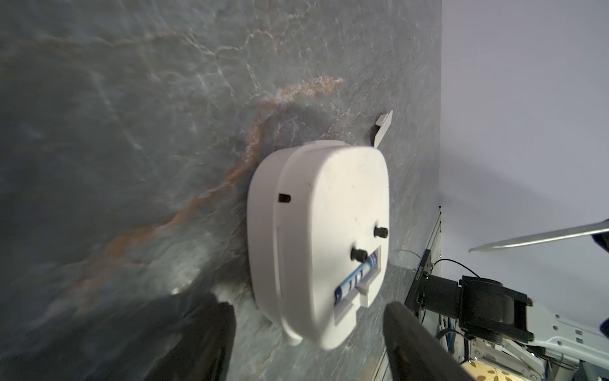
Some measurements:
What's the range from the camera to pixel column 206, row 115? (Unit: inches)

3.4 in

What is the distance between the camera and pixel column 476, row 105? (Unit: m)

0.514 m

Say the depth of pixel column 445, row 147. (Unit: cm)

57.5 cm

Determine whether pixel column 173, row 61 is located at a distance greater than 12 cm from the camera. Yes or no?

No

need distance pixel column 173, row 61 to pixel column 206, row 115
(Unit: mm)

19 mm

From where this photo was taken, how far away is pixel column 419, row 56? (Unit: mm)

351 mm

